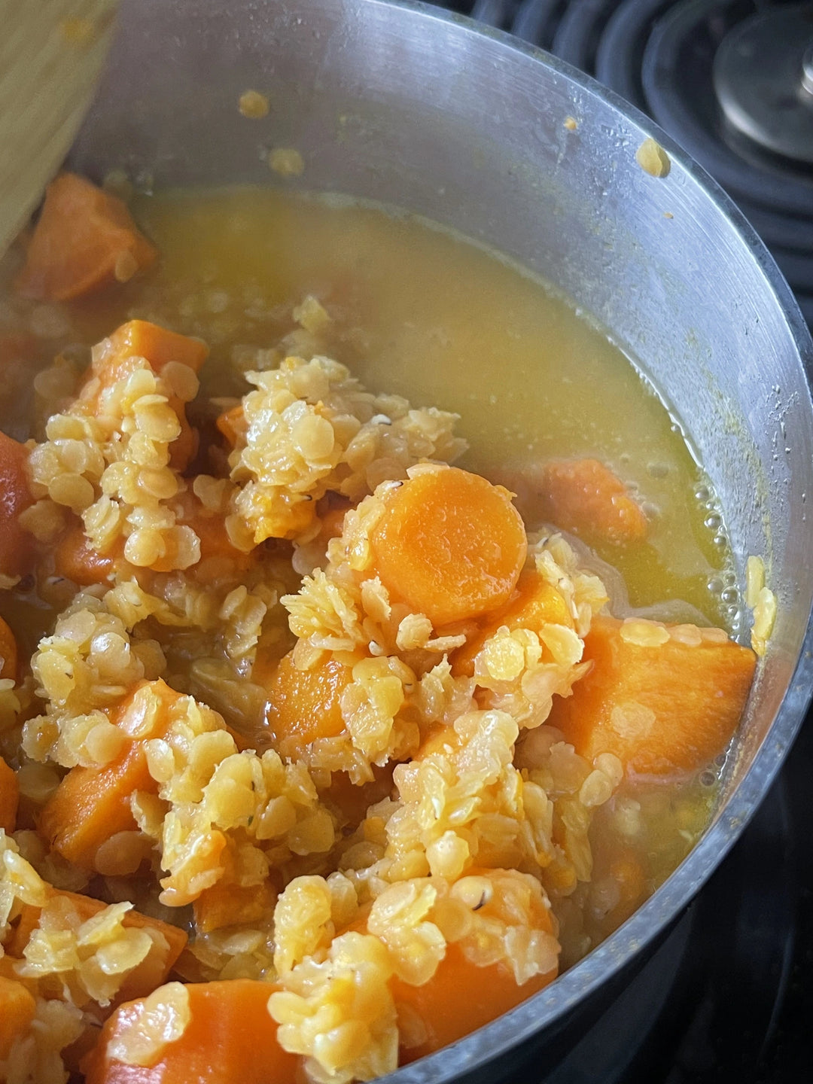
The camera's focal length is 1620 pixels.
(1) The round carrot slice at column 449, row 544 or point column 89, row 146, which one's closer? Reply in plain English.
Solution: The round carrot slice at column 449, row 544, I think.
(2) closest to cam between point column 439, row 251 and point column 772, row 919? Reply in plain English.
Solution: Point column 772, row 919, I think.
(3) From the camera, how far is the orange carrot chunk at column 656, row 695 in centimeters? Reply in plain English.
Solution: It's about 25.5 centimeters away.
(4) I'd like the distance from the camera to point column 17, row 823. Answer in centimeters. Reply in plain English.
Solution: Somewhere near 25.3 centimeters.
